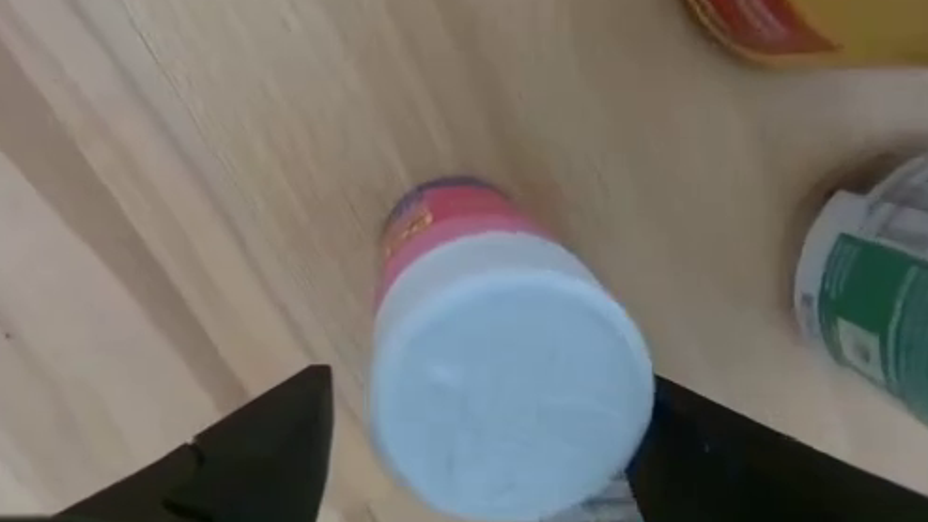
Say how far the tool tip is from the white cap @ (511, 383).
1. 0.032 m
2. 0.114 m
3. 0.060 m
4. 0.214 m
1
